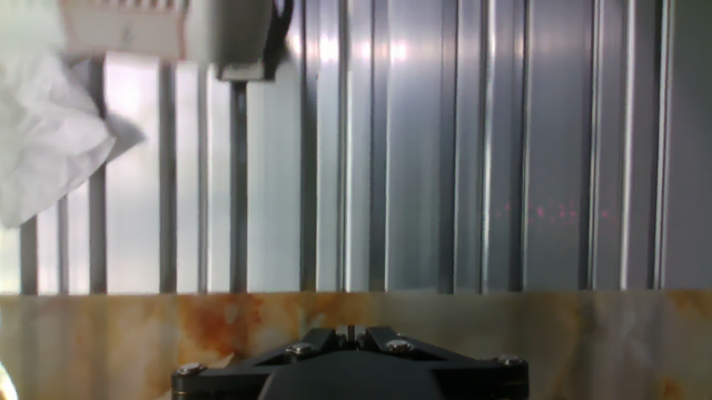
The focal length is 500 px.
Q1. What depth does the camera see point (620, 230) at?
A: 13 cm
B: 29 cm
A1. B

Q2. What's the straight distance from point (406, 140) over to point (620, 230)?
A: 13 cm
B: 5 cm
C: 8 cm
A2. A

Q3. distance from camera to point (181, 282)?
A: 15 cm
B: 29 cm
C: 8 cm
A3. B

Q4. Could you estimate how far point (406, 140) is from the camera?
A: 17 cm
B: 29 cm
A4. B

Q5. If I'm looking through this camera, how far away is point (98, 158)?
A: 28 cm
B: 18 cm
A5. A

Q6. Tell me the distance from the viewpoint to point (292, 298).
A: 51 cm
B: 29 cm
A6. B

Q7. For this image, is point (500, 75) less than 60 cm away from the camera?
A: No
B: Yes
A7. B

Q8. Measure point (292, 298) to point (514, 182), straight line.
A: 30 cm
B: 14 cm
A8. B

